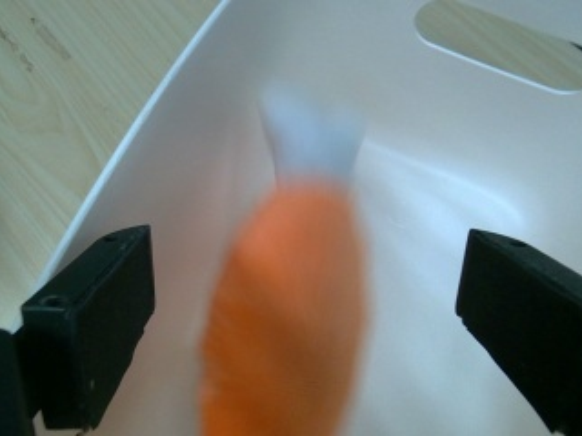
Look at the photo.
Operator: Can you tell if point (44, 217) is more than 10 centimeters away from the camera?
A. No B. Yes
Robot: B
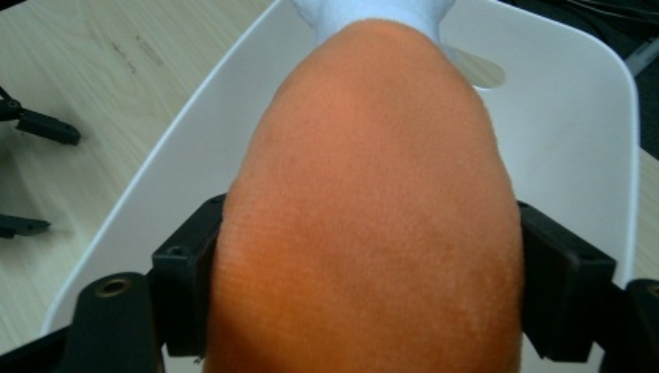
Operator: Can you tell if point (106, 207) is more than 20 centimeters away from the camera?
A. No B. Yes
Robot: B
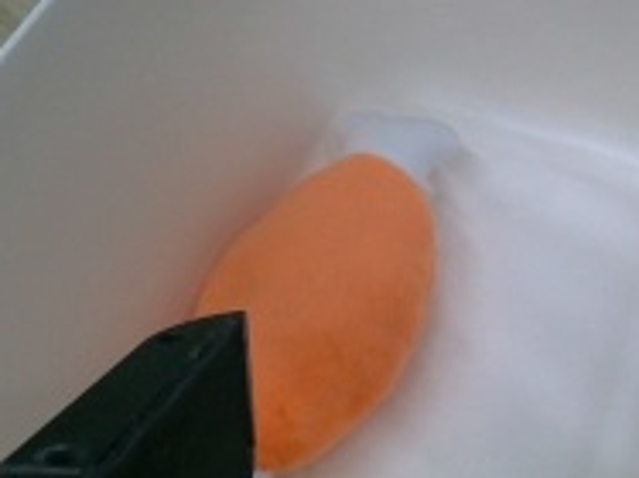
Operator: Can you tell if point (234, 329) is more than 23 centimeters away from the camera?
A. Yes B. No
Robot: B
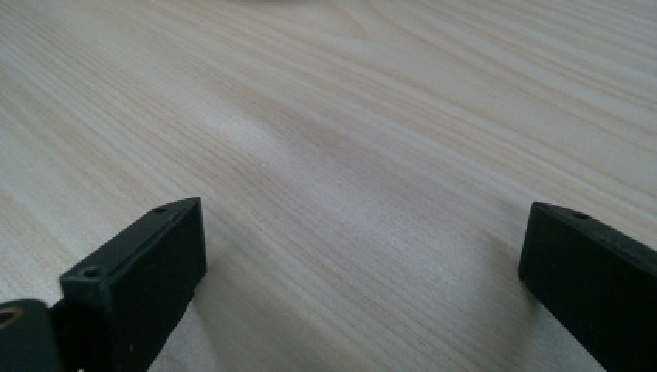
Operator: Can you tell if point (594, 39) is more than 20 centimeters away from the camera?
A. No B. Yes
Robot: A
